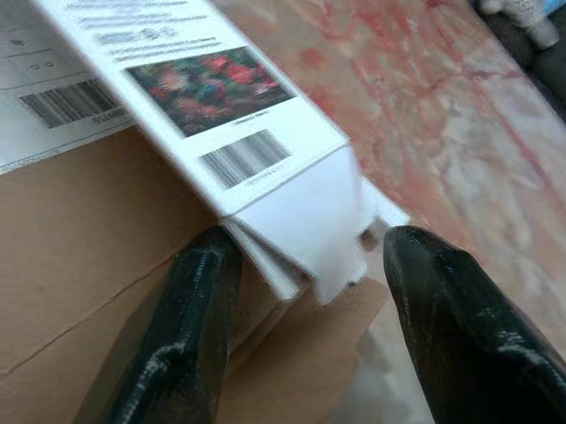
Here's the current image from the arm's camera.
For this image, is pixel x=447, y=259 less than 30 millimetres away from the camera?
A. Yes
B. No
B. No
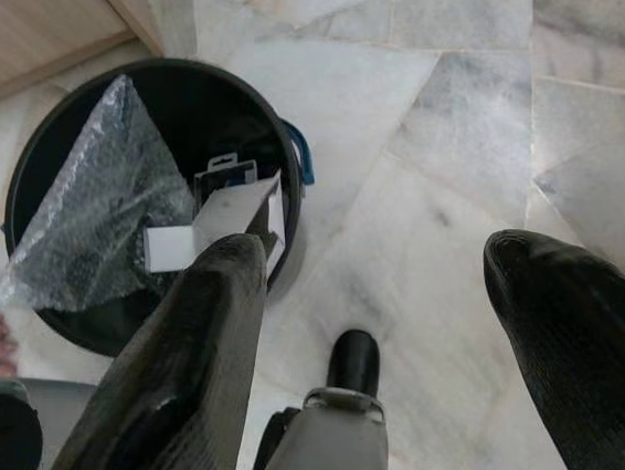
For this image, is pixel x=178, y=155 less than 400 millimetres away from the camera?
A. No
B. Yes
A. No
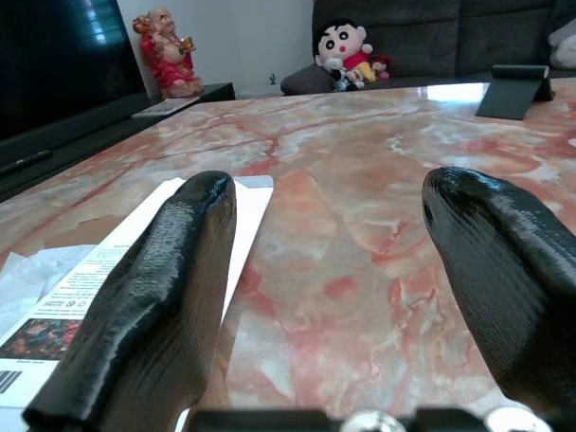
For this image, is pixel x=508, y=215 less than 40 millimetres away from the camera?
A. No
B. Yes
A. No
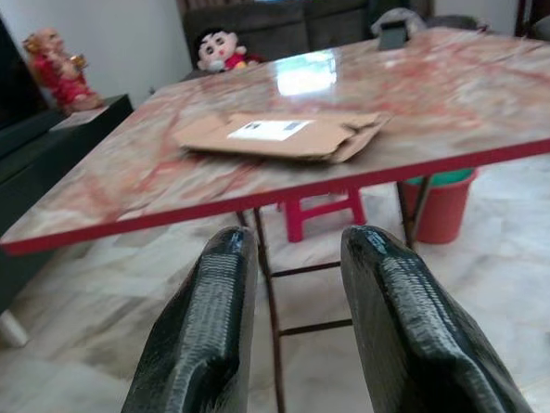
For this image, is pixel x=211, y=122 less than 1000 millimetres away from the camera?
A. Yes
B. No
A. Yes
